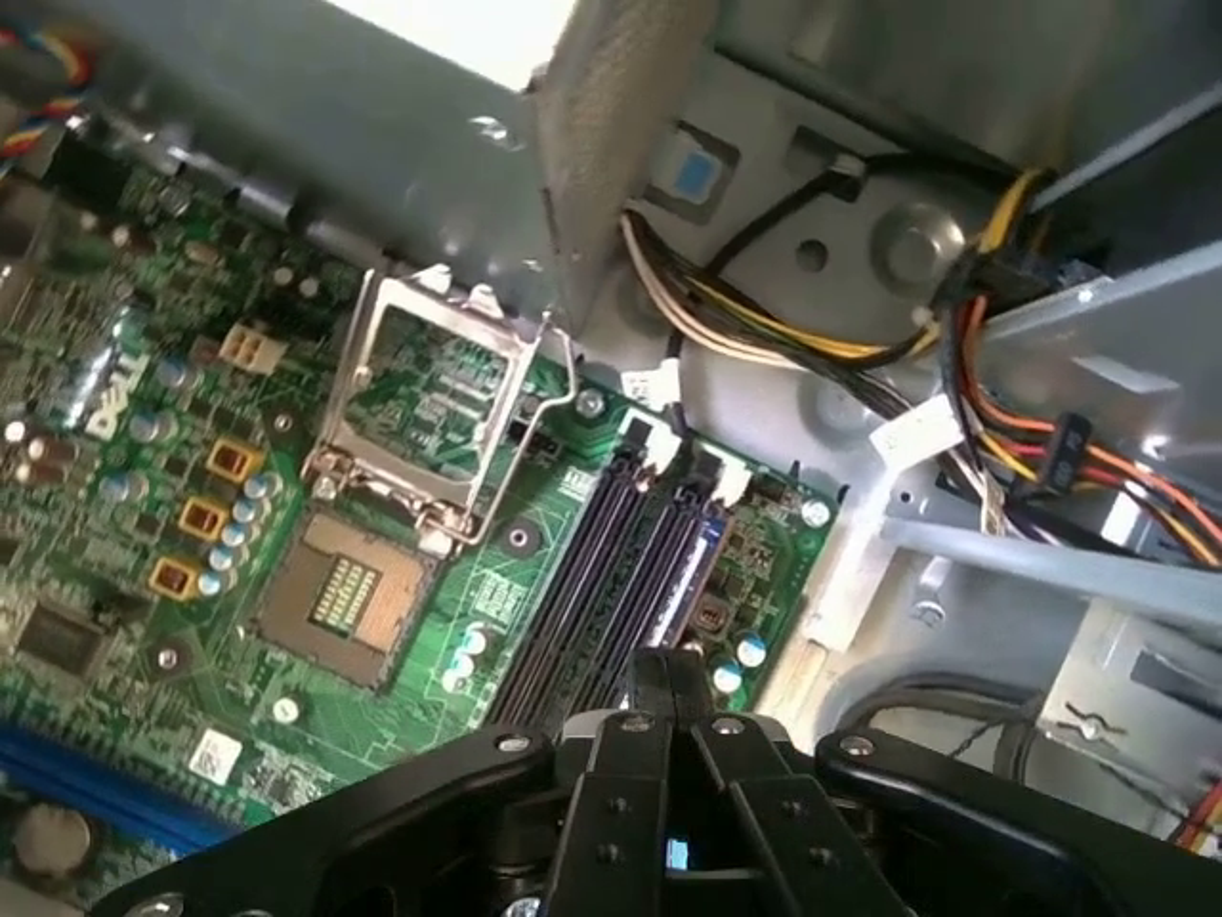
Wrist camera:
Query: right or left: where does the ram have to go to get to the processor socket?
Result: left
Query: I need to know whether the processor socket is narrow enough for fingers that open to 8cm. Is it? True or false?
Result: true
